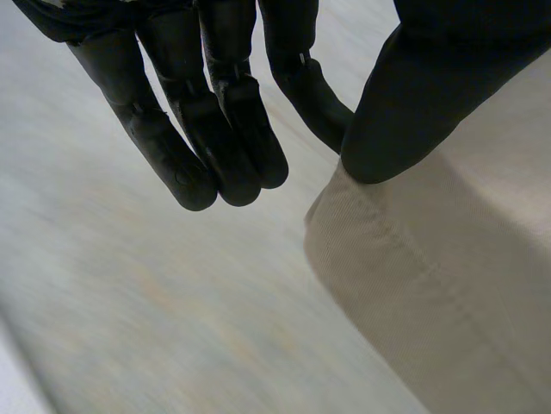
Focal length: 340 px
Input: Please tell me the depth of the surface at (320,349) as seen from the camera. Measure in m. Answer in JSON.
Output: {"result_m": 0.462}
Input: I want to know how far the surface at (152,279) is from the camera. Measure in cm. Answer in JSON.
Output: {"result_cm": 45.1}
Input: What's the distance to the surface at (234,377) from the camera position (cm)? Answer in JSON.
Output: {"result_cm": 45.6}
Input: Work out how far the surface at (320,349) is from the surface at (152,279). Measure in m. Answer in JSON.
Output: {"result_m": 0.247}
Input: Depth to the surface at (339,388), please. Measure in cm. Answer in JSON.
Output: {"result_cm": 45.0}
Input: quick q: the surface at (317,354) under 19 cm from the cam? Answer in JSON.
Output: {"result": false}
